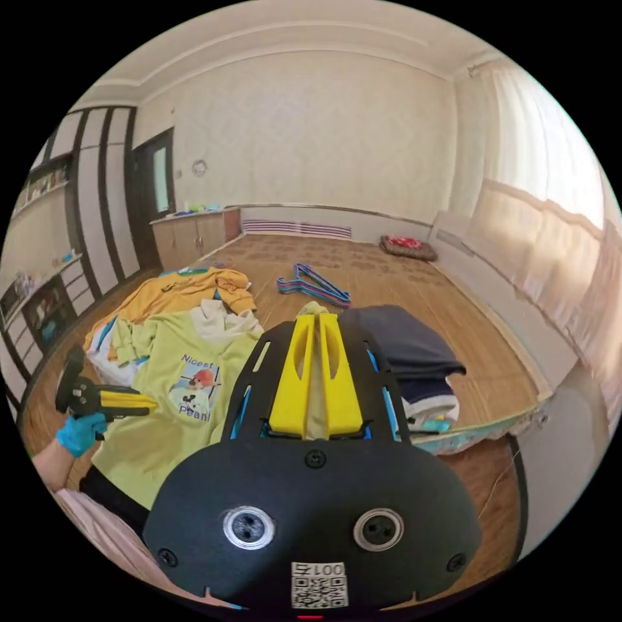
farther item, the shirt @ column 162, row 414 vs the spot at pixel column 196, row 188:
The spot at pixel column 196, row 188
farther item, the spot at pixel column 466, row 325 vs the spot at pixel column 233, row 168:
The spot at pixel column 233, row 168
farther item, the spot at pixel column 455, row 198 vs the spot at pixel column 341, row 295:
The spot at pixel column 455, row 198
farther item, the spot at pixel column 207, row 259 vs the spot at pixel column 388, row 179:
The spot at pixel column 388, row 179
